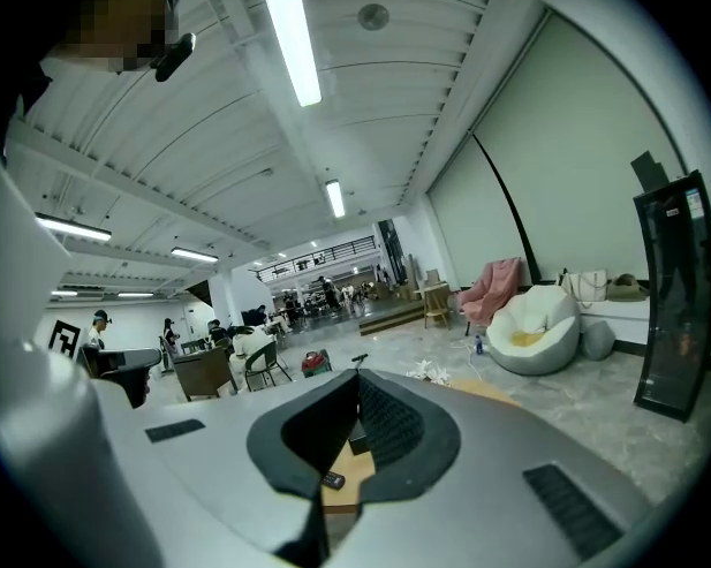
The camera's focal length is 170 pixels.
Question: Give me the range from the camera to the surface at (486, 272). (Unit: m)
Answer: 2.03

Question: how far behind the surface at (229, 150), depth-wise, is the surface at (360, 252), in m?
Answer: 4.25

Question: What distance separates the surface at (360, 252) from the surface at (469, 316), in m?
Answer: 4.20

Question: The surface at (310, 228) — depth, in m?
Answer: 4.21

